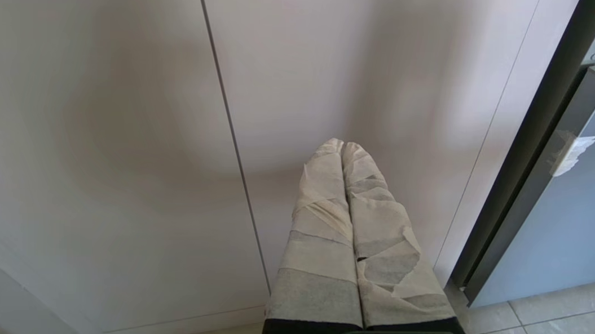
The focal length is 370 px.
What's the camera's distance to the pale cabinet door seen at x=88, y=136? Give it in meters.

Approx. 0.534 meters.

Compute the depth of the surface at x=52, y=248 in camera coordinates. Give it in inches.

Approx. 26.8 inches.

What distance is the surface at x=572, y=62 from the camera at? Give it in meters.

Approx. 0.587 meters.

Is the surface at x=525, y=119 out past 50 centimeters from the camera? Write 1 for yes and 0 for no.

1

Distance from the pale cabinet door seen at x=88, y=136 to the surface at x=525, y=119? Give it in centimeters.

Approx. 77.0 centimeters.

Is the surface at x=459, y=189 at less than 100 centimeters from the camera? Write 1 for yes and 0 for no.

1

